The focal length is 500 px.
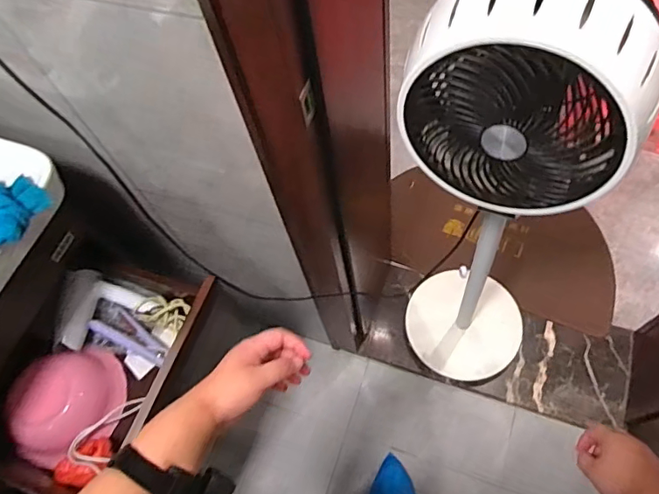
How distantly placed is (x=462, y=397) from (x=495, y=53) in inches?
41.55

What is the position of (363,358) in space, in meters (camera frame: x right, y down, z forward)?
(0.095, 0.309, 1.383)

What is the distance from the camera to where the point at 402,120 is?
0.554 metres

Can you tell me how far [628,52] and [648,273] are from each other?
119.3cm

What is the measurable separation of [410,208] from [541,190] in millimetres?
977

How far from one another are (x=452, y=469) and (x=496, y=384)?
0.242m

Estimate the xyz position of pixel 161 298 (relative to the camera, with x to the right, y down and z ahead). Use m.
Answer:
(-0.319, 0.098, 0.964)

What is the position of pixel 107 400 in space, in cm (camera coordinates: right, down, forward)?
(-39.1, 26.9, 89.9)

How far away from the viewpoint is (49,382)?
87.0 centimetres

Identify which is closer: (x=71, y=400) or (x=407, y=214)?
(x=71, y=400)

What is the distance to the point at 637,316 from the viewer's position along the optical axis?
4.421 feet

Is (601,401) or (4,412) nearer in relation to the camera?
(4,412)

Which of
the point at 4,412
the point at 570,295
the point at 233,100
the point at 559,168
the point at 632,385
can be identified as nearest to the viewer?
the point at 559,168

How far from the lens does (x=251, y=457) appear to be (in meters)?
1.303

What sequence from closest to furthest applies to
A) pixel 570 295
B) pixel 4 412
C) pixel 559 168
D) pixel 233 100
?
pixel 559 168 → pixel 233 100 → pixel 4 412 → pixel 570 295

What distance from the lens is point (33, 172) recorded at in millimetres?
724

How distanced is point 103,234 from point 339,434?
780 millimetres

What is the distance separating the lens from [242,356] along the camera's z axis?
0.496 m

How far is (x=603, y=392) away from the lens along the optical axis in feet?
4.143

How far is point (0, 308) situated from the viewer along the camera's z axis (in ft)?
2.389

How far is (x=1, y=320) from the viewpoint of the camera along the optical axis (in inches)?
29.15

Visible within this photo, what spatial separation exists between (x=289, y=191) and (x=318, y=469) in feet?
2.892
